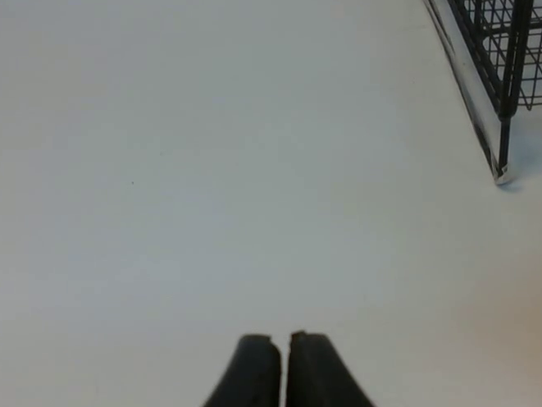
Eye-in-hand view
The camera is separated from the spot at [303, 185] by 35.8 cm.
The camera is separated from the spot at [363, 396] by 9.4 cm.
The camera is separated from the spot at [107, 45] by 48.0 cm.
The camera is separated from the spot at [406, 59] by 43.4 cm.
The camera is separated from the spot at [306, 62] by 44.1 cm.
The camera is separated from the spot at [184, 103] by 42.0 cm.
